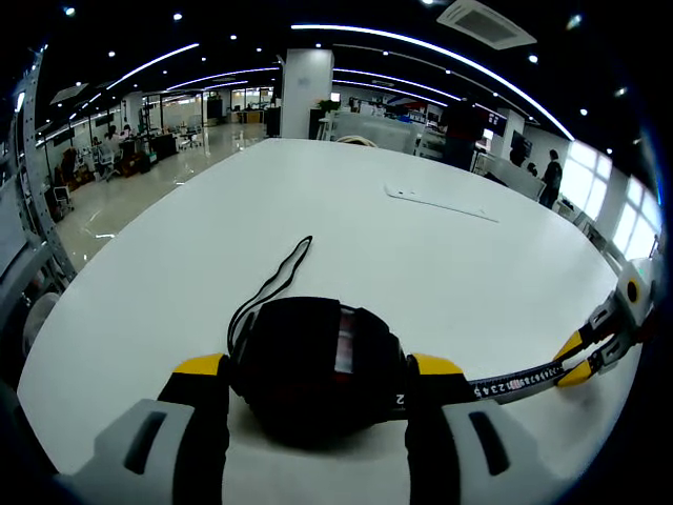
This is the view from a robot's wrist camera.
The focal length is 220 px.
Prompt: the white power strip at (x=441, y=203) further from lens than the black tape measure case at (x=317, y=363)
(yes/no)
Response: yes

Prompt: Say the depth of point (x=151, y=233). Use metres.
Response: 0.248 m

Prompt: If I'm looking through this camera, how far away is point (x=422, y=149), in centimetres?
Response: 260.5 cm

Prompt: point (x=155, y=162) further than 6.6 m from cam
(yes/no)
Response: no

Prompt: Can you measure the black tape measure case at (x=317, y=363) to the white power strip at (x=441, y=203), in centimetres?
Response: 45.8 cm

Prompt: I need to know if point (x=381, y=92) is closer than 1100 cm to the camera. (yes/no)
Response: yes

